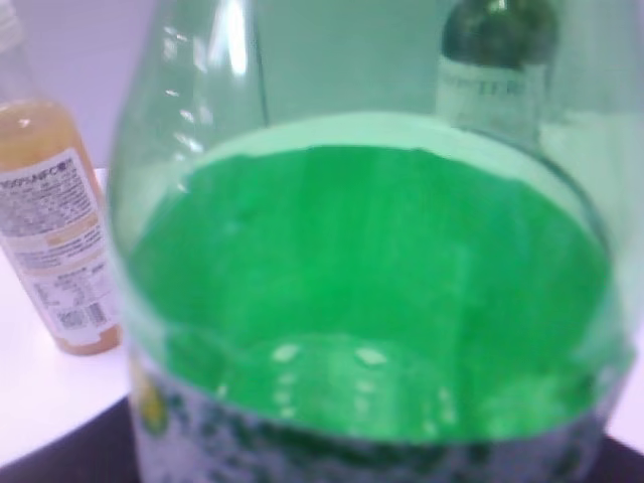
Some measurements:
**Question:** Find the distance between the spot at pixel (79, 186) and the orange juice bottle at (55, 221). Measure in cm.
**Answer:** 2.0

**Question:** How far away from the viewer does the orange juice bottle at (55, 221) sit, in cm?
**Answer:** 22.8

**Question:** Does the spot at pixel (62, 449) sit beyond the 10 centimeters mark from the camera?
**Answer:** No.

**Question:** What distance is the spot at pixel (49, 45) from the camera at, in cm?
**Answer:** 40.2

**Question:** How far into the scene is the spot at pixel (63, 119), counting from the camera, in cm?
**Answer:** 22.1

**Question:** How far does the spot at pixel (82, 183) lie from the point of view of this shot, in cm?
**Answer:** 22.8

